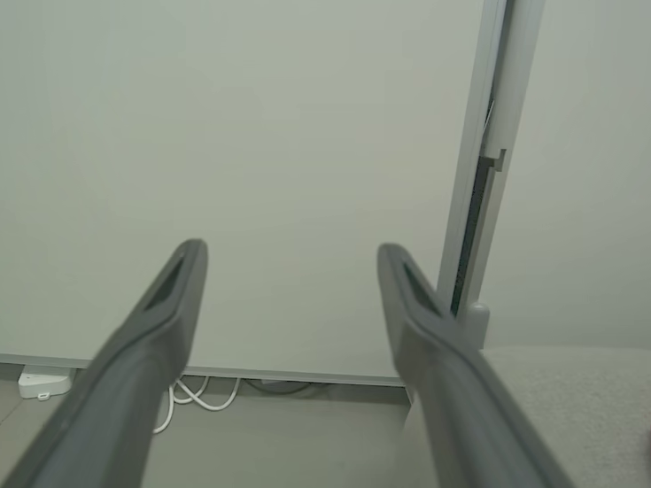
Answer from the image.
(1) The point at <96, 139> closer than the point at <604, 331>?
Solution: yes
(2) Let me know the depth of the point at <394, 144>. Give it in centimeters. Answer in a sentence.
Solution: The distance between the lens and the point at <394, 144> is 63.9 cm.
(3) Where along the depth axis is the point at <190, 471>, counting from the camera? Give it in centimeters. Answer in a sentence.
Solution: Measured from the camera, the point at <190, 471> is 67.8 cm away.
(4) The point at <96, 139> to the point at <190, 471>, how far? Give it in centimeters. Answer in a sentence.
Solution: The 3D distance between the point at <96, 139> and the point at <190, 471> comes to 54.1 cm.
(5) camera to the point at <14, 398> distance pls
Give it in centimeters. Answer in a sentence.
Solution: The z-distance from the camera to the point at <14, 398> is 77.5 cm.
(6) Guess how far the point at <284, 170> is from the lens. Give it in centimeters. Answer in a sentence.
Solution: Relative to the camera, the point at <284, 170> sits at a depth of 65.0 cm.
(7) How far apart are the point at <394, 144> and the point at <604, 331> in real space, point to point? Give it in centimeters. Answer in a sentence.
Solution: The direct distance between the point at <394, 144> and the point at <604, 331> works out to 49.9 cm.
